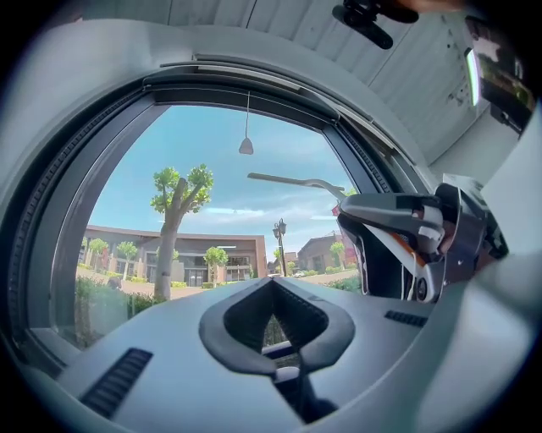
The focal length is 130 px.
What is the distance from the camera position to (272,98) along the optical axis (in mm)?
378

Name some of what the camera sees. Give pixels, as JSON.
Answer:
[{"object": "pane", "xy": [290, 152]}]

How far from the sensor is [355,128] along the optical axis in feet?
1.38

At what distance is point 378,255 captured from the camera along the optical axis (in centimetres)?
10.0

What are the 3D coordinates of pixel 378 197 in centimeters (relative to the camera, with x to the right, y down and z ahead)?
(10.1, -1.7, 9.9)

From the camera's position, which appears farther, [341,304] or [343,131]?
[343,131]

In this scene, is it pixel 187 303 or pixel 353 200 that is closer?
pixel 187 303

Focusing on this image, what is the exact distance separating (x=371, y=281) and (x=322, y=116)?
62.6cm

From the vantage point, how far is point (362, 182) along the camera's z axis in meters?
0.37

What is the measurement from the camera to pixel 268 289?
0.09m

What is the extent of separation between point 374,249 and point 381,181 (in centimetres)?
34.7

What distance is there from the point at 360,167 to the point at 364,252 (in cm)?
40.2

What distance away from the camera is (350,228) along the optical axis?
0.13 metres

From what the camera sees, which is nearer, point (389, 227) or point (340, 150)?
point (389, 227)

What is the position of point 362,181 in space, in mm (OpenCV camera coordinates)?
(309, -116, 370)

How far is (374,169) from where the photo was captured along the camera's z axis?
335 millimetres

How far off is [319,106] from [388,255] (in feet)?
2.08

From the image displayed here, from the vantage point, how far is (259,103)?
39.1 centimetres
